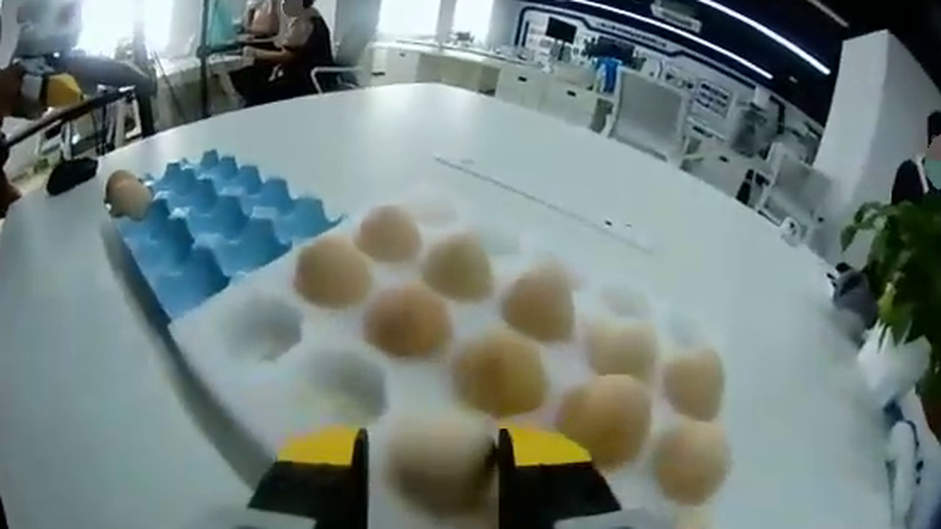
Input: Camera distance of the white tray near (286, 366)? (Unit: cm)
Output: I'd estimate 14.6cm.
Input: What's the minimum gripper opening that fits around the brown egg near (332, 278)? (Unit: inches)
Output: My estimate is 1.7in.
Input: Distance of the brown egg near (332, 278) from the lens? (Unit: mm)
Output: Roughly 183mm from the viewpoint.
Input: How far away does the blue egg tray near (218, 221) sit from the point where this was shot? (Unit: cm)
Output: Estimated at 23.6cm.
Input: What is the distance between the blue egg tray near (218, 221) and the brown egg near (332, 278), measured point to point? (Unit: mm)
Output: Approximately 129mm.
